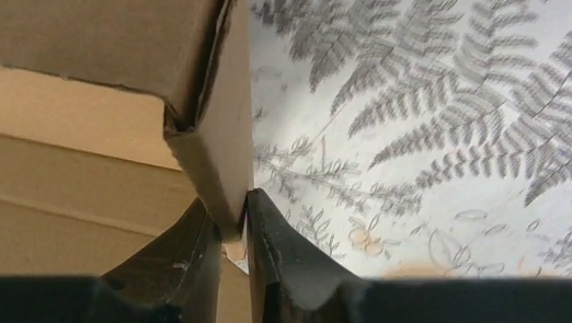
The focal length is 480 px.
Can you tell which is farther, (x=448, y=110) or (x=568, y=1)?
(x=448, y=110)

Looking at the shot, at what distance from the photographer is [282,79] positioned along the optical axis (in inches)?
7.35

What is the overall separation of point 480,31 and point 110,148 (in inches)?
5.63

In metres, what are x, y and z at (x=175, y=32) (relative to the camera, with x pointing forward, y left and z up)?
(0.073, 0.018, 0.021)

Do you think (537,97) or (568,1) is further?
(537,97)

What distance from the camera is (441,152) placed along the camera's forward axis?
0.658 ft

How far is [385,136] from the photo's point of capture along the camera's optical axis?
19.8cm

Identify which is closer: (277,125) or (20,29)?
(20,29)

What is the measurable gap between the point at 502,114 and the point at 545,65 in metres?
0.02

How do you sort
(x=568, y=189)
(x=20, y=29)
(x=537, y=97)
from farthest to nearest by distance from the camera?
(x=568, y=189) > (x=537, y=97) > (x=20, y=29)

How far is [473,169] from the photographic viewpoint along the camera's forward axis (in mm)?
204

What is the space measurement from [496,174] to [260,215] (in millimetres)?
130

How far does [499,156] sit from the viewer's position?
7.85 inches

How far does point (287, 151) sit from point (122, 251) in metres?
0.08

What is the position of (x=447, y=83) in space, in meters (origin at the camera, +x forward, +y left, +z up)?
(0.183, -0.060, 0.030)

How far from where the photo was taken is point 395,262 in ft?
0.78

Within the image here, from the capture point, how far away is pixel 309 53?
180 millimetres

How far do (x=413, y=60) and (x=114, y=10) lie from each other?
5.12 inches

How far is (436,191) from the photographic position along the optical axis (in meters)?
0.21

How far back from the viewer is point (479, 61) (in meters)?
0.18

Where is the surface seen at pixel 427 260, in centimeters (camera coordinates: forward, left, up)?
(23.4, -6.6, -4.6)

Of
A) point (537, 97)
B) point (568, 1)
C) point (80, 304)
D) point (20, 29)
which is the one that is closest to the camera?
point (80, 304)

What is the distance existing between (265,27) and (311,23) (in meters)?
0.02
